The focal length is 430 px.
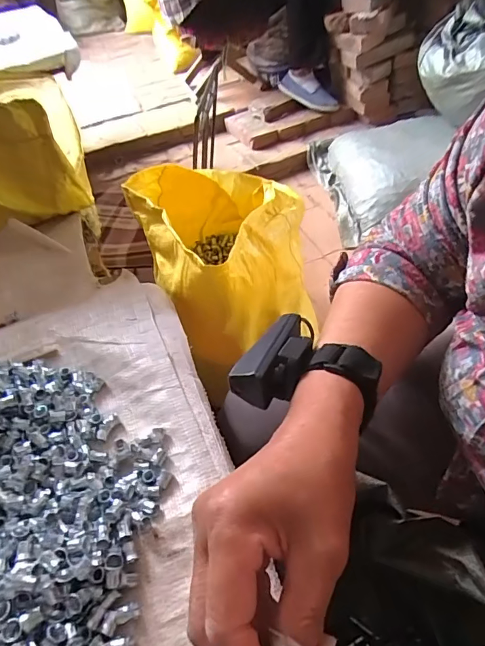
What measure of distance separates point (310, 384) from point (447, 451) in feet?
0.652

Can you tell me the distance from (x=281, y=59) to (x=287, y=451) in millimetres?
1913

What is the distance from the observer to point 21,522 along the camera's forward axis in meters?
0.310

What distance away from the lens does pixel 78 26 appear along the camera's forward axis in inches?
79.07

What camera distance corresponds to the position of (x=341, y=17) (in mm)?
1409

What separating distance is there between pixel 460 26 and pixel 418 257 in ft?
3.979

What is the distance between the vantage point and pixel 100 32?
7.031 feet

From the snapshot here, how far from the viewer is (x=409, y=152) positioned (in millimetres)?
1297

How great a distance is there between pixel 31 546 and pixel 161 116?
1757 millimetres

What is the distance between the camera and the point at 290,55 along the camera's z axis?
5.712 feet

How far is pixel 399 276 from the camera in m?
0.326

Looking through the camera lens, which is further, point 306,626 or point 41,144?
point 41,144

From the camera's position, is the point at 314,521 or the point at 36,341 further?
the point at 36,341

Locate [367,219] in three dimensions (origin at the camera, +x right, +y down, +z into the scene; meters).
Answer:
(0.368, -0.305, 1.259)

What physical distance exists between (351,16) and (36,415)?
62.10 inches

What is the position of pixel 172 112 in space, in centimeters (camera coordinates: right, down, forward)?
(-29.2, -88.2, 176.3)

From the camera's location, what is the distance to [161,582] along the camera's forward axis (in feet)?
0.958

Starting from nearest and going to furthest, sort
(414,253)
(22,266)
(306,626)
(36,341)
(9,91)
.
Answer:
(306,626) → (414,253) → (36,341) → (22,266) → (9,91)

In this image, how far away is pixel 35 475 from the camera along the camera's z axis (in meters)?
0.331

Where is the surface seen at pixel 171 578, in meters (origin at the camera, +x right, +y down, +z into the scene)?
(-0.048, 0.175, 0.293)

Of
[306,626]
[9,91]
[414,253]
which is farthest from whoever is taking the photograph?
[9,91]

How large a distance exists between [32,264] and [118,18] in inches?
85.11

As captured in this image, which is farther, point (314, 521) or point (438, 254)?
point (438, 254)
